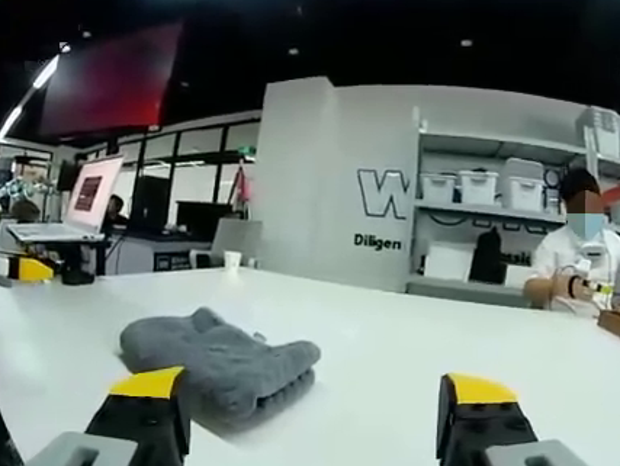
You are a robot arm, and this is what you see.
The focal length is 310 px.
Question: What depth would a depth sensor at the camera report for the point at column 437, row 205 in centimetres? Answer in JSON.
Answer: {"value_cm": 218}

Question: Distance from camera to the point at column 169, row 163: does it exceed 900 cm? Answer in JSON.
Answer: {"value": false}

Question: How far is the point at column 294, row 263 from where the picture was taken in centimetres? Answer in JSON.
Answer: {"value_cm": 299}

